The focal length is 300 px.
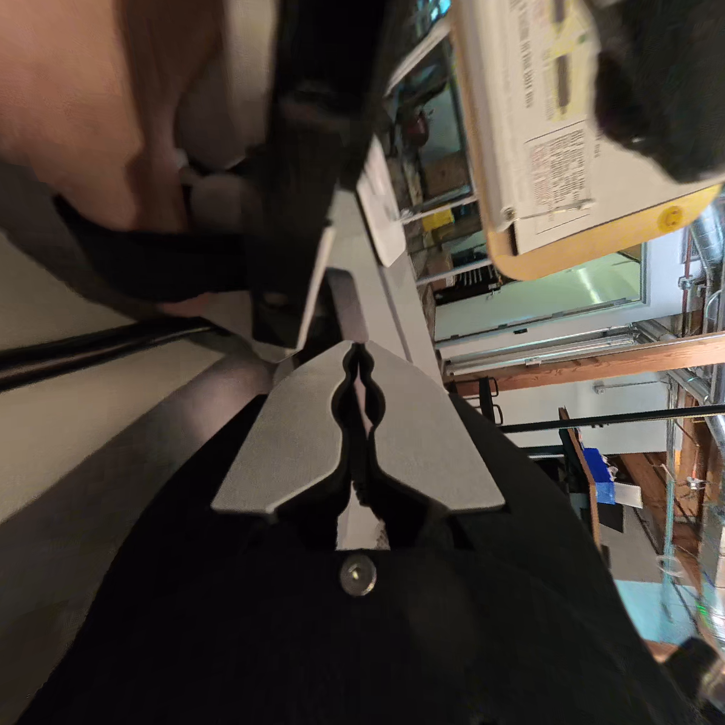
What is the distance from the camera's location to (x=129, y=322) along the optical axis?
0.103 m

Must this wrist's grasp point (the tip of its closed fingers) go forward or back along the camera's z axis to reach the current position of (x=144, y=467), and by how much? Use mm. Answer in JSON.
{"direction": "back", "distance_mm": 45}

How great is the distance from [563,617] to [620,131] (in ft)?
0.323

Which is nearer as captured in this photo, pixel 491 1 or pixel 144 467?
pixel 144 467

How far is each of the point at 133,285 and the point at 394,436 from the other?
0.077m

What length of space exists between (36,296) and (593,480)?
7.935 feet

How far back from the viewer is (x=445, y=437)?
81mm

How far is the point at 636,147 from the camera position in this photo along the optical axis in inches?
2.70

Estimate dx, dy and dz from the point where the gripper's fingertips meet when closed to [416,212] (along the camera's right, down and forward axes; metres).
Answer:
(0.075, -0.199, 0.270)

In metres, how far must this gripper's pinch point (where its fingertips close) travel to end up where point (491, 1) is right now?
0.307

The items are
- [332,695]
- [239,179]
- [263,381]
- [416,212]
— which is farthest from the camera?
[416,212]

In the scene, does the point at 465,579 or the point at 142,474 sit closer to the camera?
the point at 465,579

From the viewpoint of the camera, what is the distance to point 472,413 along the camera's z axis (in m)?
0.089

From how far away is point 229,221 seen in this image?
0.076 m

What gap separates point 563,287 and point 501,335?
1.143m

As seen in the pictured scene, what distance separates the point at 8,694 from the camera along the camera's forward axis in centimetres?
6.8

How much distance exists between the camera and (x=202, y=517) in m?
0.063

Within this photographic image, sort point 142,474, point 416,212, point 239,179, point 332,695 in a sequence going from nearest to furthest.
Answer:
point 332,695
point 239,179
point 142,474
point 416,212

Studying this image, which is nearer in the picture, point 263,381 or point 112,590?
point 112,590

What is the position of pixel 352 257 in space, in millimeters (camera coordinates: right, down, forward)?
(-10, -100, 290)

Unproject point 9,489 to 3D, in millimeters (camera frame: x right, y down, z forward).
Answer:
(-85, 30, 73)

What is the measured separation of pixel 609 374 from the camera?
257.9 centimetres

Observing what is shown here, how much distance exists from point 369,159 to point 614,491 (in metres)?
2.375

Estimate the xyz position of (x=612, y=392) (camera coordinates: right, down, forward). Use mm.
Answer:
(3763, 447, 4582)

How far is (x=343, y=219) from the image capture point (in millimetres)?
283

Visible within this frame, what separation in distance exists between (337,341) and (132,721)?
5.41 inches

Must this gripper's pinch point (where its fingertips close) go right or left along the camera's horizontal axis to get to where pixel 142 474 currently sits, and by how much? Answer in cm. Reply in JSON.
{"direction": "left", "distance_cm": 7.1}
